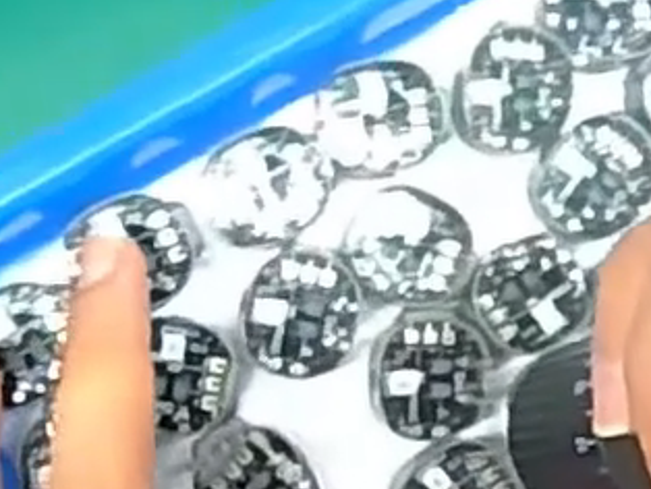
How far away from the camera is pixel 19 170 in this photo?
0.902 feet

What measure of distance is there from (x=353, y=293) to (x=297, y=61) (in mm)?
53

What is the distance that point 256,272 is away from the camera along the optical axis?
284mm

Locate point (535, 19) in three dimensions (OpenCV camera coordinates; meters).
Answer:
(0.047, -0.050, 0.298)

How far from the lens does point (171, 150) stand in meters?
0.294

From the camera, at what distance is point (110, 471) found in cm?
22.7

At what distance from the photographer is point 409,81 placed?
0.957 feet

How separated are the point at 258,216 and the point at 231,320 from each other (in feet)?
0.075

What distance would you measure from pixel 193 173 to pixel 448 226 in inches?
2.22

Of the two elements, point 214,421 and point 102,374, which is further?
point 214,421

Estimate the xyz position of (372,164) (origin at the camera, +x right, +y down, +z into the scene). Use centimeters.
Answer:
(1.0, -1.7, 29.1)

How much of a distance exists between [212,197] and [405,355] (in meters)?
0.054

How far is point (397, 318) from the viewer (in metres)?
0.290

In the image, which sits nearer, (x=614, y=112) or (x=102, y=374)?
(x=102, y=374)

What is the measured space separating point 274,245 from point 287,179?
0.048 feet

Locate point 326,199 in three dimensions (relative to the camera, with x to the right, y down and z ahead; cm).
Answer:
(0.0, -1.0, 28.8)

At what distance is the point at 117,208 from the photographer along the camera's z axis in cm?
28.0

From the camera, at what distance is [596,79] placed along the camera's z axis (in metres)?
0.299

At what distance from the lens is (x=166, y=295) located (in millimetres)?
280

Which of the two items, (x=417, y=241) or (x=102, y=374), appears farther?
(x=417, y=241)

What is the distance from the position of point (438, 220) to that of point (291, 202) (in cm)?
3.3
